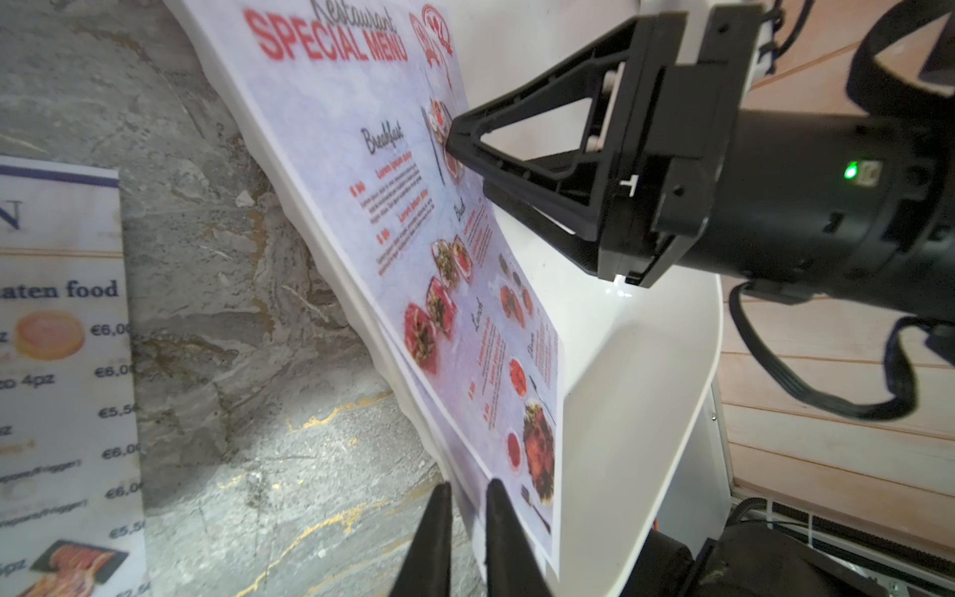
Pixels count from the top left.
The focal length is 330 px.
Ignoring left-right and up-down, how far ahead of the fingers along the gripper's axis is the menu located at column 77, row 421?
1.4 centimetres
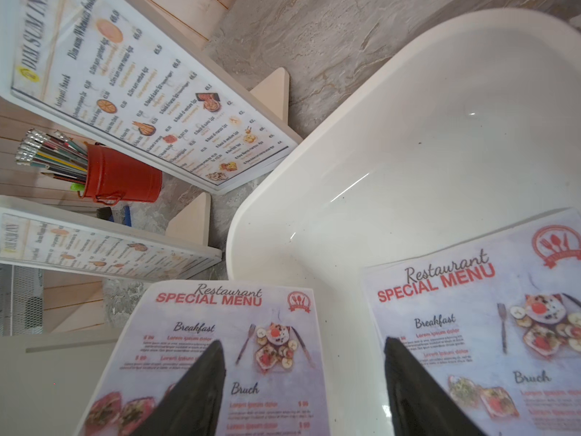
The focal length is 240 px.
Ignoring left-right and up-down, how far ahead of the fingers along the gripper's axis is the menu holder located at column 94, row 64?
14.8 centimetres
